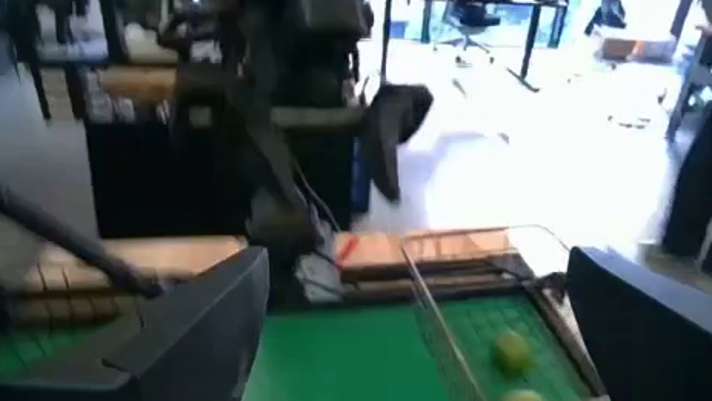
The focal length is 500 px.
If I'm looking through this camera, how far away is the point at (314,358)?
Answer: Close to 62.8 cm.
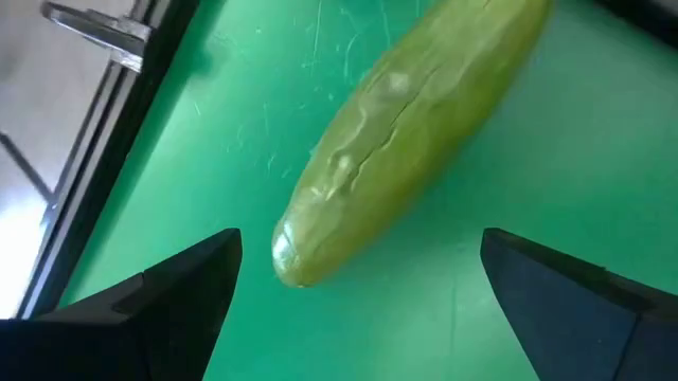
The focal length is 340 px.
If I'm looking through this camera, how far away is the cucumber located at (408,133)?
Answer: Close to 12.0 cm.
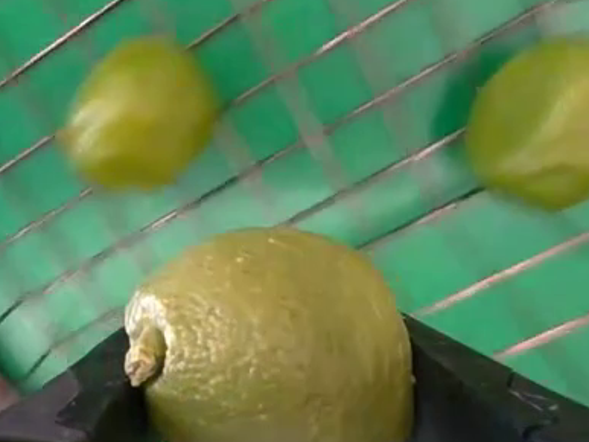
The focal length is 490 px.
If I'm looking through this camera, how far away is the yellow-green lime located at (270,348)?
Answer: Close to 7.5 cm.
